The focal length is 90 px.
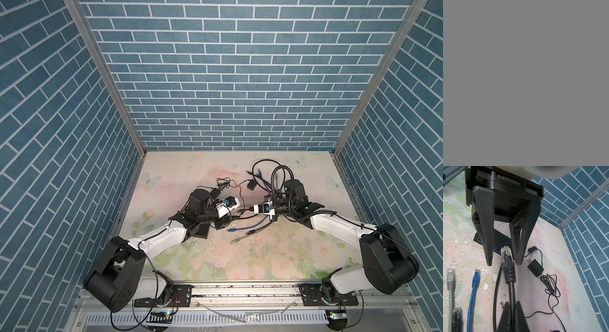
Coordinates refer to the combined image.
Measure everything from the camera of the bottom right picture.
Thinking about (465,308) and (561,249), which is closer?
(465,308)

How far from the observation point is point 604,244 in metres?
0.546

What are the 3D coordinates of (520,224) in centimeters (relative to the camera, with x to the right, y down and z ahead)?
(-1.0, -3.6, 15.0)

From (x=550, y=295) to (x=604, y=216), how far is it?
535 mm

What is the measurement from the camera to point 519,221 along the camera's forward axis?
0.142 m

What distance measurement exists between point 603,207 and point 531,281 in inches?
23.87

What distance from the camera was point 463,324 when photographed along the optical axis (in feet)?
0.518

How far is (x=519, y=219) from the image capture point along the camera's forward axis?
14.1 centimetres

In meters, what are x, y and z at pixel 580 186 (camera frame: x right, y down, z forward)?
(0.316, -0.351, 0.633)

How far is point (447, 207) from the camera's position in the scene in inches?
10.79

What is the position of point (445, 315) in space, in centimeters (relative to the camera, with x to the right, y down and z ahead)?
(-15.0, 11.6, 14.8)

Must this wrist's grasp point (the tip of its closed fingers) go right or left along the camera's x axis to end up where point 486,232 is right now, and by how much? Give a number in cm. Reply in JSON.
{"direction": "left", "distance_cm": 2.8}

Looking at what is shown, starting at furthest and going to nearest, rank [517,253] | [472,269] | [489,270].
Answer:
[489,270]
[472,269]
[517,253]

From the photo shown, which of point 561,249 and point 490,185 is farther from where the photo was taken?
point 561,249

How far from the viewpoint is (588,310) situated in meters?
0.423

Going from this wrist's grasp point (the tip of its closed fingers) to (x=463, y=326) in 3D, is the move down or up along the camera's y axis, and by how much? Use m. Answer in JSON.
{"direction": "down", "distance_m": 0.085}

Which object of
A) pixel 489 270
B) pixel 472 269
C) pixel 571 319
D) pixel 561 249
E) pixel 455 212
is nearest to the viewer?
pixel 472 269

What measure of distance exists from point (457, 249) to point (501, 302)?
0.174 metres

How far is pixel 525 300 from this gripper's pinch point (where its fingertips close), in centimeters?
19.6

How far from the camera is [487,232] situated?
9.8 cm

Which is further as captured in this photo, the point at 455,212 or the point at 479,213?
the point at 455,212

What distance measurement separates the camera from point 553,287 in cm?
37.1

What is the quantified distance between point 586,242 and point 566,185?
0.343m

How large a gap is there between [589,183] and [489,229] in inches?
29.35

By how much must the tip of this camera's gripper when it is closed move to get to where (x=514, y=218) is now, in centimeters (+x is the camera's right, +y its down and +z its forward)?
(-0.4, -10.1, 6.4)

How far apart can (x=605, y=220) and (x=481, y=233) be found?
67.8cm

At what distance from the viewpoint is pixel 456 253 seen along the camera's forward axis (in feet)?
0.712
